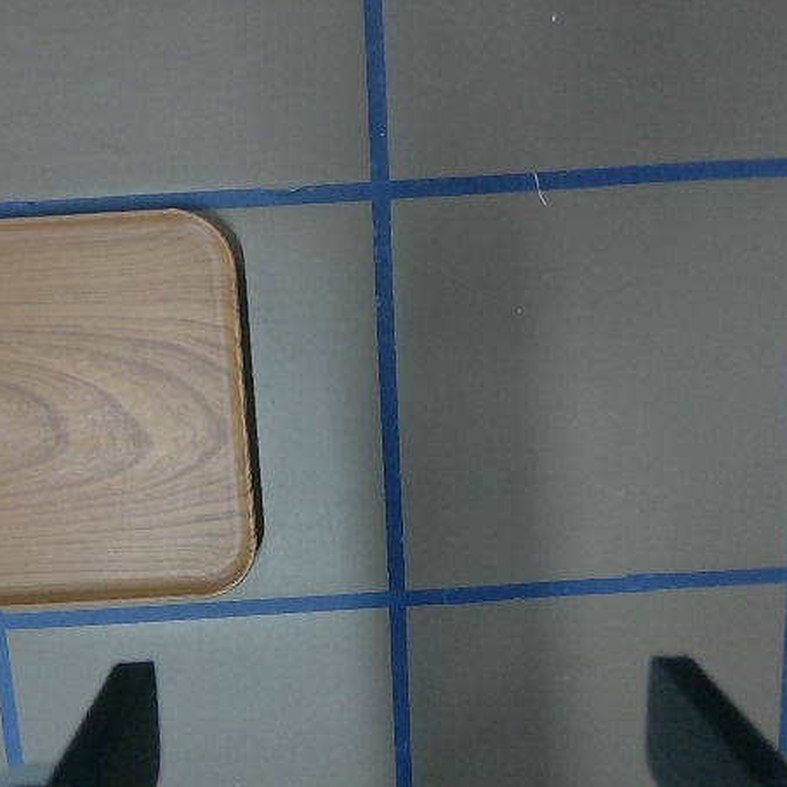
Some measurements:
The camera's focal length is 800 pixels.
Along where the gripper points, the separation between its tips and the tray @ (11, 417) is 30.0 centimetres.
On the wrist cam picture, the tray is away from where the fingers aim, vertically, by 1.0 centimetres up.
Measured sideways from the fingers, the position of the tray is 19.7 centimetres to the left.
